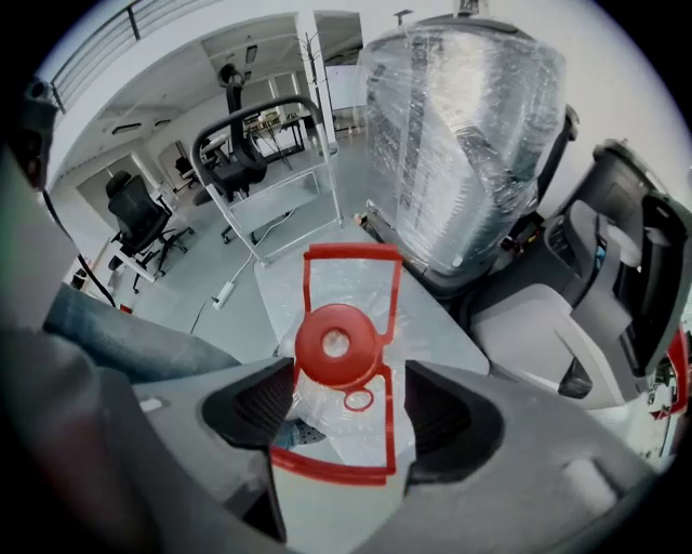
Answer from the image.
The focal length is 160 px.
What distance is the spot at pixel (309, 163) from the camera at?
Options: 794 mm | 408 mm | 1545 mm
1545 mm
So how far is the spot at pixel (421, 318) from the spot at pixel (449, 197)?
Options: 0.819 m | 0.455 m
0.455 m
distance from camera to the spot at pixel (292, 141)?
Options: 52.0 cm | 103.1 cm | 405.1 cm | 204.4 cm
204.4 cm
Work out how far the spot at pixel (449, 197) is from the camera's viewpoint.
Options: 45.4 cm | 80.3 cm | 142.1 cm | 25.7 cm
45.4 cm
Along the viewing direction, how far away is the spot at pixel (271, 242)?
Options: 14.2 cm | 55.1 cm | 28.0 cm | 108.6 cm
108.6 cm
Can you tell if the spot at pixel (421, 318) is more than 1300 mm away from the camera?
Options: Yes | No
No
